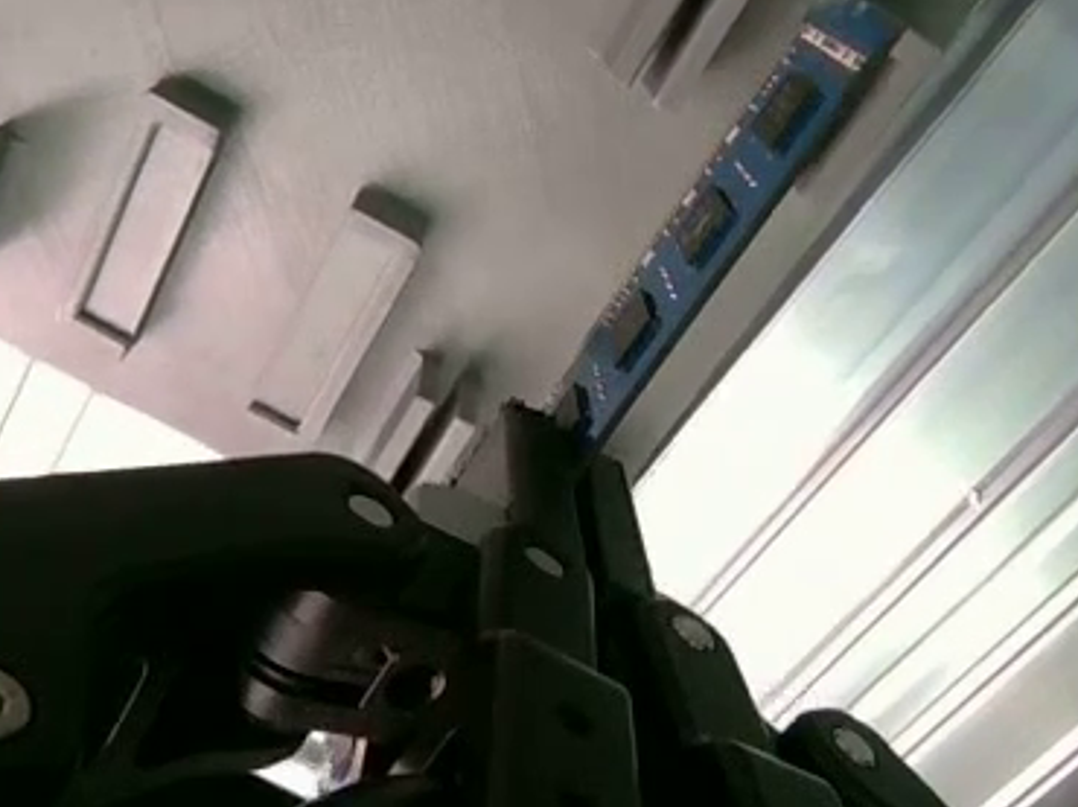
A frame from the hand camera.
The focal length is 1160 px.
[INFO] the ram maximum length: 0.07 m
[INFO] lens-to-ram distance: 0.16 m
